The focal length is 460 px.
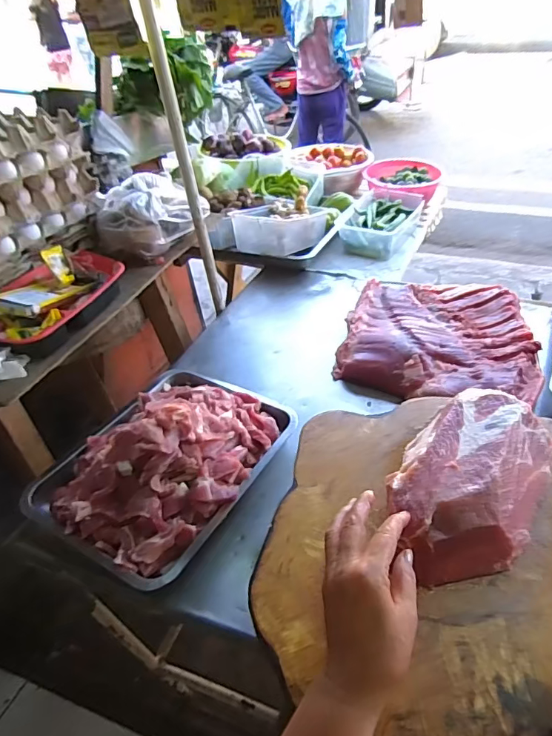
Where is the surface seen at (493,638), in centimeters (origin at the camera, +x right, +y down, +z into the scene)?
(19.6, 24.3, 37.9)

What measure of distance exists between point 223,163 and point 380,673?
1290 mm

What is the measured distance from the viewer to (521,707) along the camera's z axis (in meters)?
0.340

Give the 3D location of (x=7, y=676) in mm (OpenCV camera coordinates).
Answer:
(-599, 709, 1141)

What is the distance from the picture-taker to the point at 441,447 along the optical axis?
1.497ft

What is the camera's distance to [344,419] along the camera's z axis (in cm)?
60.4

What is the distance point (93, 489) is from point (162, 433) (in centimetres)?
11.0

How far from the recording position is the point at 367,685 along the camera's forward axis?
32.1cm

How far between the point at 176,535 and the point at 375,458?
25.5cm

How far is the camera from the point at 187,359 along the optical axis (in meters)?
0.888

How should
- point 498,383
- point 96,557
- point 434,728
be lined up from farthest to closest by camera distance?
point 498,383 → point 96,557 → point 434,728

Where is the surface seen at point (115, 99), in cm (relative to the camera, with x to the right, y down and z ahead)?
(-39.8, -69.2, 129.7)

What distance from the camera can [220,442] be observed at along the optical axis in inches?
24.71

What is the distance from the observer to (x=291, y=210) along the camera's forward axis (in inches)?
45.45

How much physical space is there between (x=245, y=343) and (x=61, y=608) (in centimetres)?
87.6

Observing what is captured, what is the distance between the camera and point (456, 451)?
0.451m

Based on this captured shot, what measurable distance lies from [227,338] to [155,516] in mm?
425

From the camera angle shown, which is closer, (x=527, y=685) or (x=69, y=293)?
(x=527, y=685)

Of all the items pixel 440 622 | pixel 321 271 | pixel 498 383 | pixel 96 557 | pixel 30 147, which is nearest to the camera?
pixel 440 622

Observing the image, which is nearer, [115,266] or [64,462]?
[64,462]

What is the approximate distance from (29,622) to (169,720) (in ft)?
1.390

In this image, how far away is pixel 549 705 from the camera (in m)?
0.337

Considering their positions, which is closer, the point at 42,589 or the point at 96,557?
the point at 96,557
